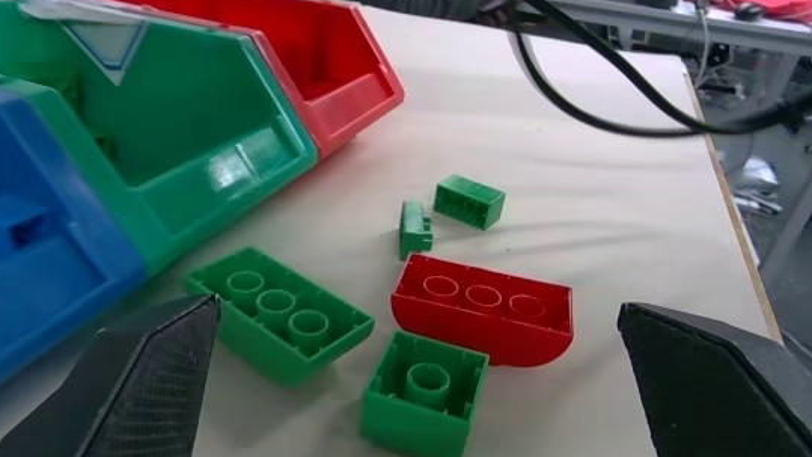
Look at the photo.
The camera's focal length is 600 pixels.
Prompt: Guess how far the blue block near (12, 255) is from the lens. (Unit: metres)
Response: It's about 0.159 metres away.

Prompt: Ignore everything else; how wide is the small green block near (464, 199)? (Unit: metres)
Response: That'd be about 0.019 metres.

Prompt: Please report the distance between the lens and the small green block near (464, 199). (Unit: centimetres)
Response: 29.3 centimetres from the camera.

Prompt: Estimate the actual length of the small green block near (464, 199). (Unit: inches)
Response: Roughly 1.4 inches.

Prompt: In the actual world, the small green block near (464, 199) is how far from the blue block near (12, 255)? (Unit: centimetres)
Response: About 19.7 centimetres, straight-line.

